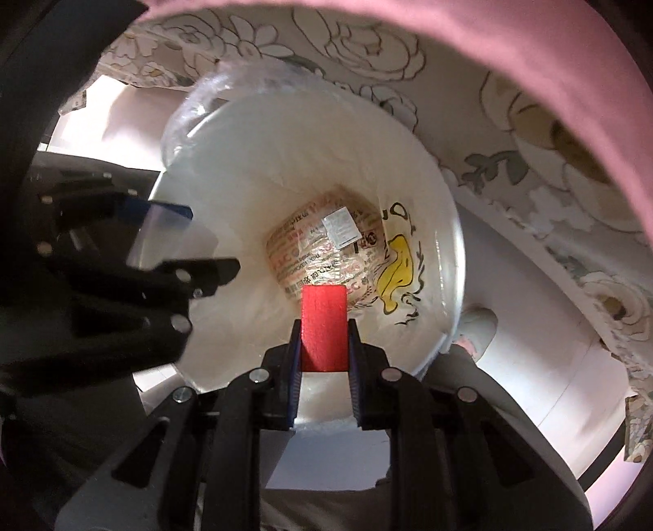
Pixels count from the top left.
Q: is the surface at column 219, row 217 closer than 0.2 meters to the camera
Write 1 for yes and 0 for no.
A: 0
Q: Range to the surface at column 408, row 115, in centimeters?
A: roughly 12.3 centimeters
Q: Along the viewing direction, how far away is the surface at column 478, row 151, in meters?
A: roughly 0.101 meters
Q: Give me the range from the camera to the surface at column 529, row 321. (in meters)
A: roughly 0.359 meters
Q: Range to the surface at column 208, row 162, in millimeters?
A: roughly 183 millimeters
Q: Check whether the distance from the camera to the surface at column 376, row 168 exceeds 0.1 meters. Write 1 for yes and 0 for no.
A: 1
